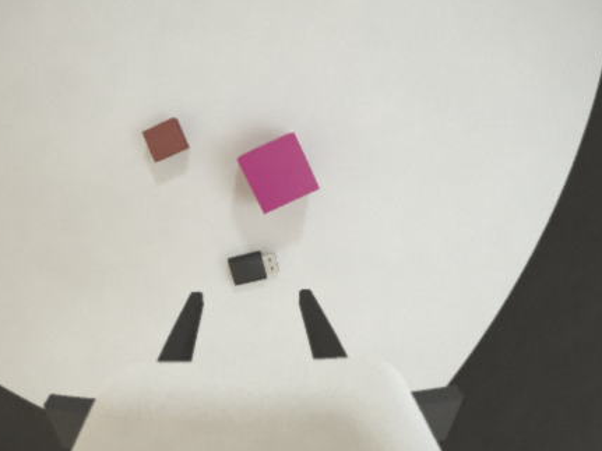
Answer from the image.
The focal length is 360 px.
depth of the plug at (252, 267)
Give it in centimetres. Digits only.
23.7

Estimate depth: the block at (165, 140). Give it in centimetres. Digits only.
20.4

Distance, the cube at (278, 172) to the plug at (252, 267), in centimetres? Digits only.
7.2

Tell me how far into the scene the cube at (278, 172) sits, measured from the camera. Give it in centimetres. Digits only.
19.9

Please report the distance between the lens and pixel (55, 293). Give it in centimetres. Digits only.
23.3

Of pixel (151, 16) and pixel (23, 289), which sits deeper in the scene?
pixel (23, 289)

